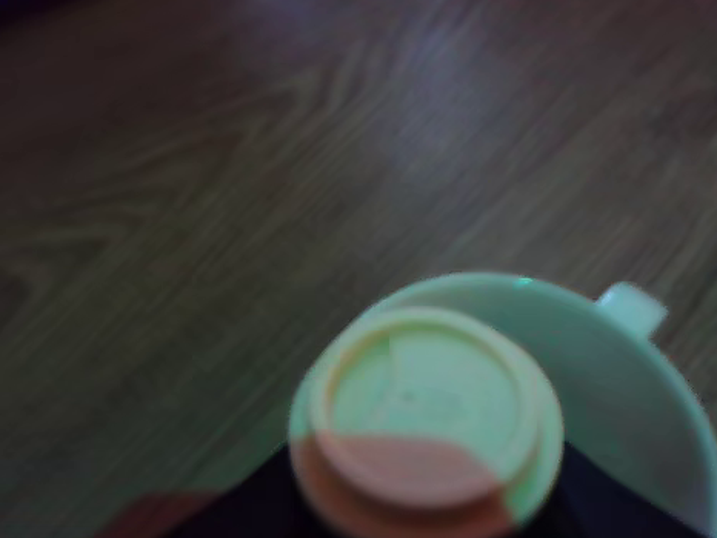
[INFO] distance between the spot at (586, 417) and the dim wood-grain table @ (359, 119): 18 centimetres
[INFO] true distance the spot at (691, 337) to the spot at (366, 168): 14 centimetres
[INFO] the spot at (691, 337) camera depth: 24 centimetres
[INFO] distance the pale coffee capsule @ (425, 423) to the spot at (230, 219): 20 centimetres
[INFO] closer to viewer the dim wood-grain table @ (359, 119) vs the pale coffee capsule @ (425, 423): the pale coffee capsule
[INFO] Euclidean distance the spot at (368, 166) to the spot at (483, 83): 8 centimetres
